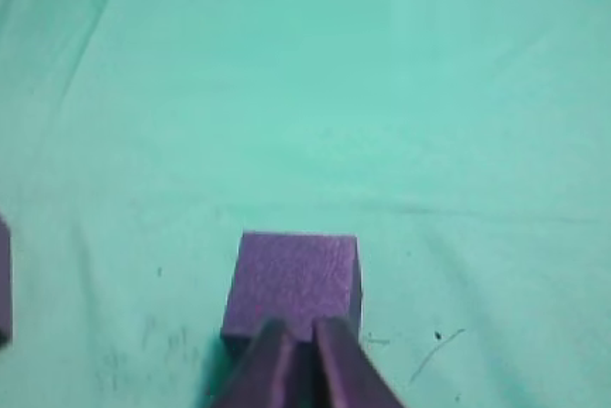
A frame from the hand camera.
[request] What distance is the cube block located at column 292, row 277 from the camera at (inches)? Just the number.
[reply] 12.5
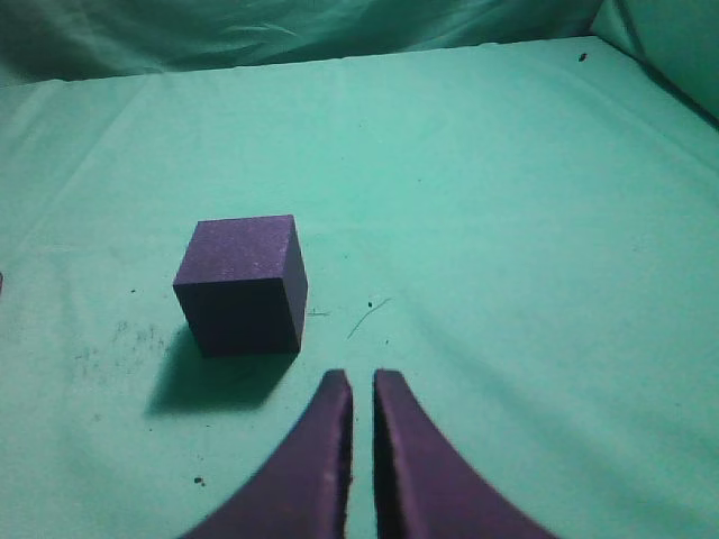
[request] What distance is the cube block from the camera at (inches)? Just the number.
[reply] 10.9
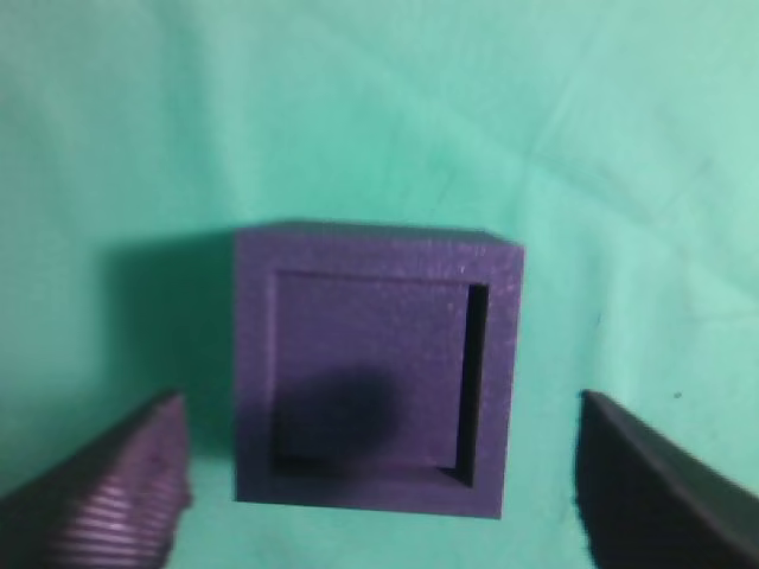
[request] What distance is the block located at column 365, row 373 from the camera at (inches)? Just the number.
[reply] 7.0
